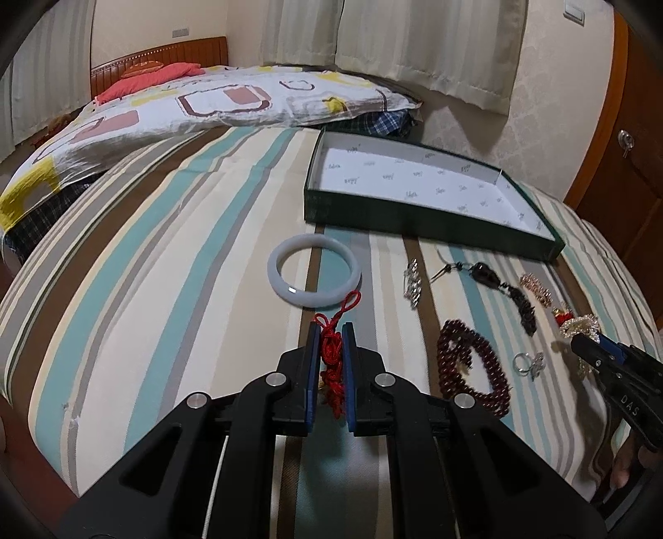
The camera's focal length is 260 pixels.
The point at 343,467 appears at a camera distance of 0.10 meters.
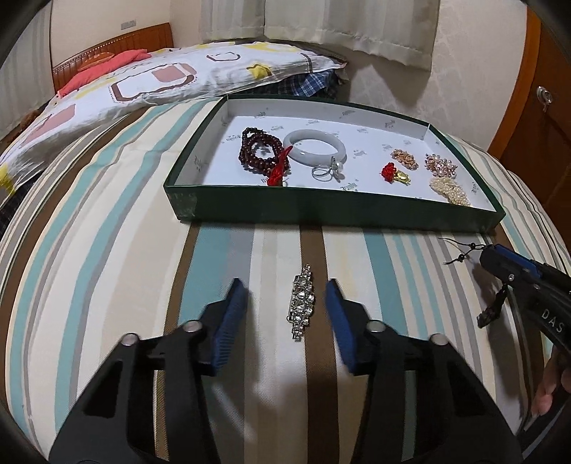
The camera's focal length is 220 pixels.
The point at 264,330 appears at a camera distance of 0.11 meters.
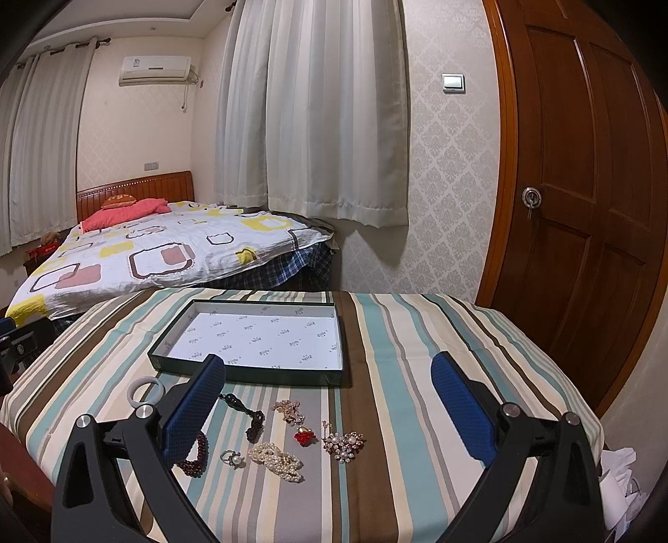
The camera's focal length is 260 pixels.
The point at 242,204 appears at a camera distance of 1.50 meters.
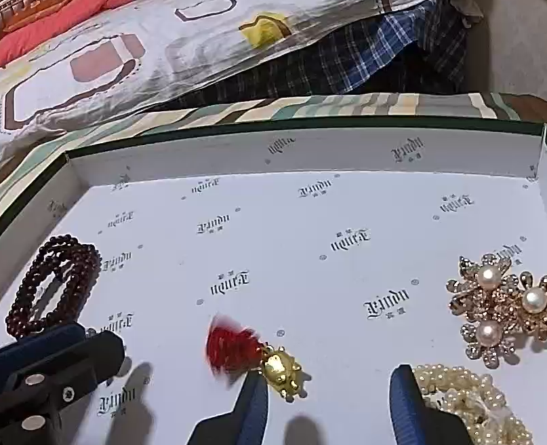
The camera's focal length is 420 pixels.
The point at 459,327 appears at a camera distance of 0.14 meters.
